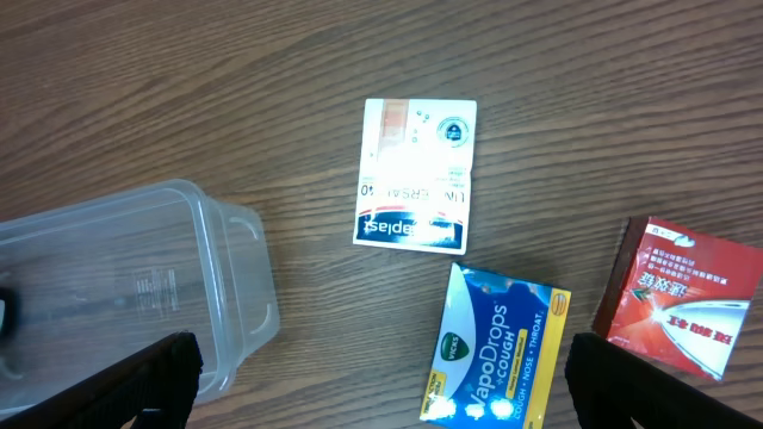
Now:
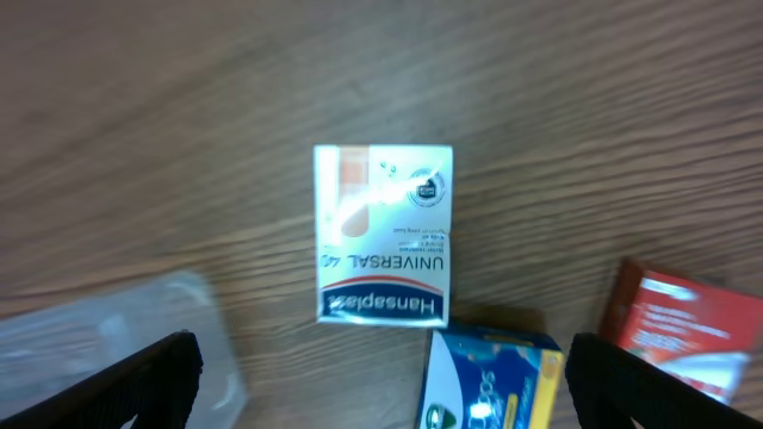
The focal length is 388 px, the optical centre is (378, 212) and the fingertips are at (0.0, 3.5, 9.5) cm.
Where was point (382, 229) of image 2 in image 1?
[414, 165]
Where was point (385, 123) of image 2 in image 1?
[423, 92]
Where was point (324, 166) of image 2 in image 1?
[372, 113]
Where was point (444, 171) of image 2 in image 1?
[468, 119]
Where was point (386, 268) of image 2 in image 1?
[415, 199]
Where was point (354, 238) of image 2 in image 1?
[390, 172]
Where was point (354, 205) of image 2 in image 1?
[393, 144]
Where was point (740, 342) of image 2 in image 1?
[741, 290]
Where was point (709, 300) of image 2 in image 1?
[709, 248]
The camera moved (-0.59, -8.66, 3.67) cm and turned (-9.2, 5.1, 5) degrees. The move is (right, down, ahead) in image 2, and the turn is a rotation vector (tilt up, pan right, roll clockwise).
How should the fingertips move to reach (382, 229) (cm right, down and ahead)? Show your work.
In image 1: (414, 165)
Lens distortion: small
With the camera's turn undone = (414, 165) rotated by (9.2, -5.1, -5) degrees = (373, 99)
Shift in y = 99 - 229 = -130 px
Pixels from centre = 99 - 212 = -113 px
Depth = (focal length * move down - pixels from centre * move ahead) / shift = (388 * (-8.66) - (-113) * 3.67) / (-130) = (-3360.08 - (-414.71)) / (-130) = -2945.37 / (-130) = 22.7 cm
Right of the camera = (x - centre x) * depth / focal length = (382 - 378) * 22.7 / 388 = 0.2 cm
Down from the camera = (y - centre y) * depth / focal length = (229 - 212) * 22.7 / 388 = 1.0 cm
From the fingertips = (right, down, depth) - fingertips = (0.2, 1.0, 22.7) - (0.0, 3.5, 9.5) = (0.2, -2.5, 13.2) cm
Between the fingers? no
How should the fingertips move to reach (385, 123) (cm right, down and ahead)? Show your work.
In image 1: (423, 92)
Lens distortion: small
With the camera's turn undone = (423, 92) rotated by (9.2, -5.1, -5) degrees = (376, 18)
Shift in y = 18 - 123 = -105 px
Pixels from centre = 18 - 212 = -194 px
Depth = (focal length * move down - pixels from centre * move ahead) / shift = (388 * (-8.66) - (-194) * 3.67) / (-105) = (-3360.08 - (-711.98)) / (-105) = -2648.1 / (-105) = 25.2 cm
Right of the camera = (x - centre x) * depth / focal length = (385 - 378) * 25.2 / 388 = 0.5 cm
Down from the camera = (y - centre y) * depth / focal length = (123 - 212) * 25.2 / 388 = -5.8 cm
From the fingertips = (right, down, depth) - fingertips = (0.5, -5.8, 25.2) - (0.0, 3.5, 9.5) = (0.5, -9.3, 15.7) cm
Between the fingers? no
